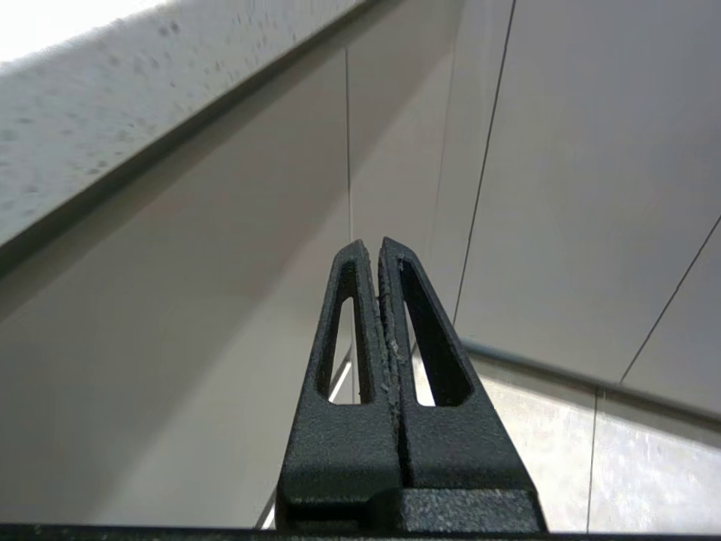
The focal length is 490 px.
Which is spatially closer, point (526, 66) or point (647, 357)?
point (526, 66)

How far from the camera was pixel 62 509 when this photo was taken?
0.180m

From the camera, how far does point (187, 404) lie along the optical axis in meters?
0.249

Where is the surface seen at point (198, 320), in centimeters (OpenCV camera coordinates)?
(-8.2, 2.5, 24.0)

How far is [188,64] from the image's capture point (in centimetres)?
15.7

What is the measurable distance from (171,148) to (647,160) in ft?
2.155

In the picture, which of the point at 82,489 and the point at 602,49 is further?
the point at 602,49

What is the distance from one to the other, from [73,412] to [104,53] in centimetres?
12.8

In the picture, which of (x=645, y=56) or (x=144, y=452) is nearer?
(x=144, y=452)

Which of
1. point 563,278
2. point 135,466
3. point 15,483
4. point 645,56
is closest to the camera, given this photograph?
point 15,483

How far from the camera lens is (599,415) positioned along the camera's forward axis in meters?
1.004

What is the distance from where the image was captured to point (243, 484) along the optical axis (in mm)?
347

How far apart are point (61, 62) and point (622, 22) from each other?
2.080ft

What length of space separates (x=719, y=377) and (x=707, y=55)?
1.798 ft

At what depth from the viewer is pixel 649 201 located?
2.286 ft

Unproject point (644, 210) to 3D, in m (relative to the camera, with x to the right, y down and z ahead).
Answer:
(0.395, -0.083, 0.708)

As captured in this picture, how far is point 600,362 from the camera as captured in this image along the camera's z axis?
0.926 m

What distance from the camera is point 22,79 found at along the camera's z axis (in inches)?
4.15

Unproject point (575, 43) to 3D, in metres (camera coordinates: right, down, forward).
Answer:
(0.257, -0.273, 0.606)

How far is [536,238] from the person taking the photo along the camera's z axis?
0.802 m

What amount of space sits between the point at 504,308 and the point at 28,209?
2.908 feet

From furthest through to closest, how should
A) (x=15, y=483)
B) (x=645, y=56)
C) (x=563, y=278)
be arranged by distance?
(x=563, y=278), (x=645, y=56), (x=15, y=483)

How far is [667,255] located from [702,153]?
0.164 m
